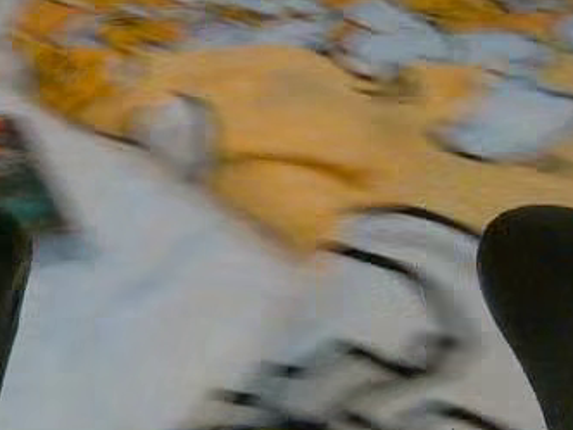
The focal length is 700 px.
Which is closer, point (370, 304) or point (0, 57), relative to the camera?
point (370, 304)

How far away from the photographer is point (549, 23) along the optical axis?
0.734 m

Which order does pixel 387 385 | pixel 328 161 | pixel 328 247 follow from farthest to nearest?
pixel 328 161 → pixel 328 247 → pixel 387 385

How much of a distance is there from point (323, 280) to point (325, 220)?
0.204 ft

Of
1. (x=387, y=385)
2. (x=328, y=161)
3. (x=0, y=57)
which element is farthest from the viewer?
(x=0, y=57)

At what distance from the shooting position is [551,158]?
387 mm

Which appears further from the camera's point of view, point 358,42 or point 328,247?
point 358,42

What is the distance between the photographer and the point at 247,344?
0.333 m

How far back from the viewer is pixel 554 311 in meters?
0.091

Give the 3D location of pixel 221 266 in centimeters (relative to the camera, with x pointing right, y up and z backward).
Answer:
(-3.7, -2.9, -38.7)

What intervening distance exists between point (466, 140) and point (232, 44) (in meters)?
0.337

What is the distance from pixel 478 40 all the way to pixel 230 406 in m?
0.527

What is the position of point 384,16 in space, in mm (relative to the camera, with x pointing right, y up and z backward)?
(105, 216, -764)

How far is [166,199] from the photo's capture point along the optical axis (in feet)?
1.452

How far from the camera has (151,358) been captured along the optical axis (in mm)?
327

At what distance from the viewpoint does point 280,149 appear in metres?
0.416

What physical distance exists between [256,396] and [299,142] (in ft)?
0.600

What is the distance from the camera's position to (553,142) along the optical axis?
403 mm

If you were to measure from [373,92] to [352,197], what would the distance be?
0.567ft

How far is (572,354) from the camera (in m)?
0.088

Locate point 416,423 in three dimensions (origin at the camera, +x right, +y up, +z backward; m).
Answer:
(0.046, -0.075, -0.263)

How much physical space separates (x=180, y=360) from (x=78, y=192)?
0.170 m

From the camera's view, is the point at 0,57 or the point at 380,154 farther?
the point at 0,57
